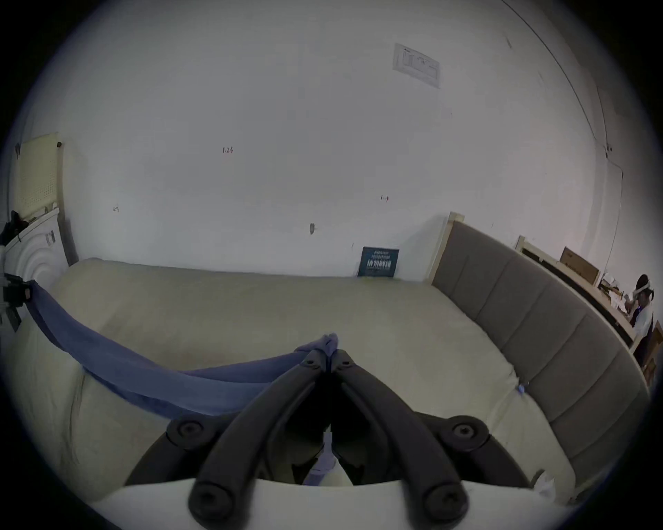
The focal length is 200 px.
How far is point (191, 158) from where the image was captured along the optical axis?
1.786ft

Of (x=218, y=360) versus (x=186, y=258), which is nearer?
(x=218, y=360)

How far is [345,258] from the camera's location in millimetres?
801

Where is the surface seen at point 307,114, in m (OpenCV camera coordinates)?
(-0.082, -0.510, 0.530)

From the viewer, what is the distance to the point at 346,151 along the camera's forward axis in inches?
23.95

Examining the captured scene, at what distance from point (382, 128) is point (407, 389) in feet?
2.552

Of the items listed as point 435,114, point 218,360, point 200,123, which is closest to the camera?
point 218,360

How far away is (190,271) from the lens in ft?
2.069

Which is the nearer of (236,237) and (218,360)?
(218,360)

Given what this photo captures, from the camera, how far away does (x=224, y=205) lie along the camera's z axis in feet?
2.137

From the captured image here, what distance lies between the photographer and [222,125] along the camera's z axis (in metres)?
0.507

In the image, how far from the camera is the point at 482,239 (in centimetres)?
59.8

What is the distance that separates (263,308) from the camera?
0.516 m

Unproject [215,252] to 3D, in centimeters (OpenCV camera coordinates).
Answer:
(-49.1, -5.4, 73.5)

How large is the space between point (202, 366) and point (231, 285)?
1.028 feet

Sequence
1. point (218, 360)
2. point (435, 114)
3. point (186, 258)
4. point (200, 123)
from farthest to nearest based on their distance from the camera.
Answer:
point (186, 258) > point (435, 114) > point (200, 123) > point (218, 360)

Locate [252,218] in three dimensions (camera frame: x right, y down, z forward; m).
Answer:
(-0.300, -0.177, 0.690)

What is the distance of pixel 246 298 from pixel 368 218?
52.1cm

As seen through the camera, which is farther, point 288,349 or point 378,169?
point 378,169

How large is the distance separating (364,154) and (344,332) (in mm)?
584

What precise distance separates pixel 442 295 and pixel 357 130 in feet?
2.185

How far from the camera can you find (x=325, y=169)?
634mm

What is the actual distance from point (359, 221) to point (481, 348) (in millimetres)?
601
